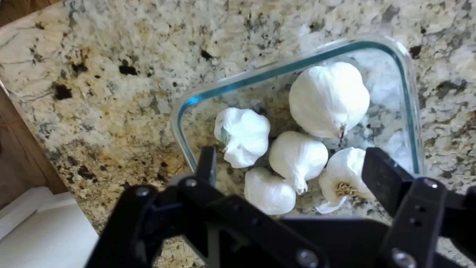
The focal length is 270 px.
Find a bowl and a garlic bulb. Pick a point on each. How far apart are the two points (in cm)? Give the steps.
Bowl: pixel (255, 90), depth ≈ 24.5 cm
Garlic bulb: pixel (298, 153), depth ≈ 22.4 cm
Gap across the image ≈ 6.5 cm
Depth gap = 24.5 - 22.4 = 2.1 cm
Straight-line distance = sqrt(gap across the image^2 + depth gap^2) = sqrt(6.5^2 + 2.1^2) = 6.8 cm
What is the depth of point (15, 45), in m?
0.26
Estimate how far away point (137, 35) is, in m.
0.24
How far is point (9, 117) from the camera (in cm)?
144.9
